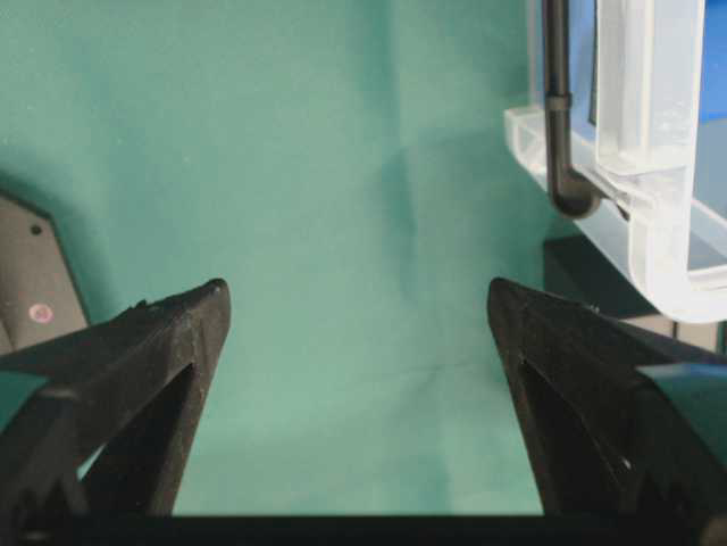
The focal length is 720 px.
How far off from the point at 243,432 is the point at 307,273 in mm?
116

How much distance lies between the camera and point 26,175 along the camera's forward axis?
0.361 m

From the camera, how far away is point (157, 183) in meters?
0.371

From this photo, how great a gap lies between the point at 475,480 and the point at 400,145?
243mm

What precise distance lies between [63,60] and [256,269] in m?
0.142

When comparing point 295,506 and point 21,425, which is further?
point 295,506

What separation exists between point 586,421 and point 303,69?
11.08 inches

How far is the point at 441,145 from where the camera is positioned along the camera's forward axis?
38.2 centimetres

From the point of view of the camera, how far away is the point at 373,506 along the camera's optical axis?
19.28 inches

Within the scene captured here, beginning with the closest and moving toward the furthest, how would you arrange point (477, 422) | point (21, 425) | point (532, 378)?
point (21, 425)
point (532, 378)
point (477, 422)

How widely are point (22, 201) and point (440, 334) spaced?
24.1cm

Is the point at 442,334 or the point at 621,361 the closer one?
the point at 621,361

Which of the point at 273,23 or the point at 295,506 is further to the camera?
the point at 295,506

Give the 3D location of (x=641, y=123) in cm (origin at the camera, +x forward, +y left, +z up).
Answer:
(21.3, -8.6, 4.3)

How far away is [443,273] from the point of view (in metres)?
0.417

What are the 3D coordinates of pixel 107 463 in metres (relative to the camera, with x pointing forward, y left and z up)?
(0.131, 0.044, -0.036)

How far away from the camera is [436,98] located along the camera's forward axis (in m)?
0.371

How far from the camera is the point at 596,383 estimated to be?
0.103 metres

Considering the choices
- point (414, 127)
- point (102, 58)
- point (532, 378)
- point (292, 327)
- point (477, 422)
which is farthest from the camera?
point (477, 422)

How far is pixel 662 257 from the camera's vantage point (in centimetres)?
23.5

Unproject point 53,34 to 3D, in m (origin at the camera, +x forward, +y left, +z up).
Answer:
(0.334, 0.138, 0.108)

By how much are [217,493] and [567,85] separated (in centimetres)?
33.6

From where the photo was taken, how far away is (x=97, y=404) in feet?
0.334
